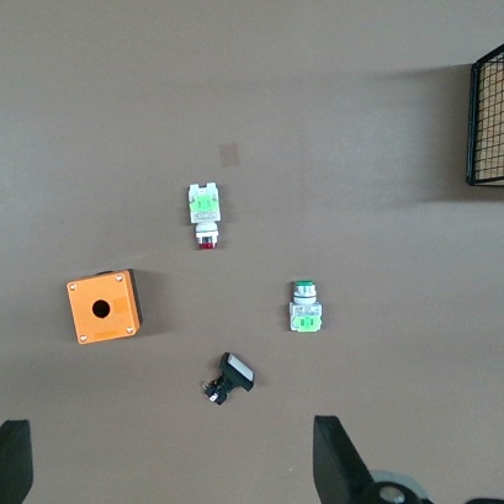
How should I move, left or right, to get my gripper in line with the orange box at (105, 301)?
Should be left.
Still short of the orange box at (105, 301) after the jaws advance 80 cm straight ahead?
No.
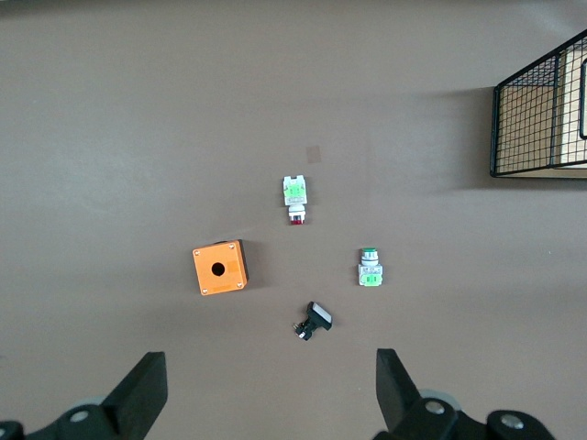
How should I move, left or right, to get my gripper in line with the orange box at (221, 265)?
Should be left.
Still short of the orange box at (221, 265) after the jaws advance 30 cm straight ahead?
Yes.
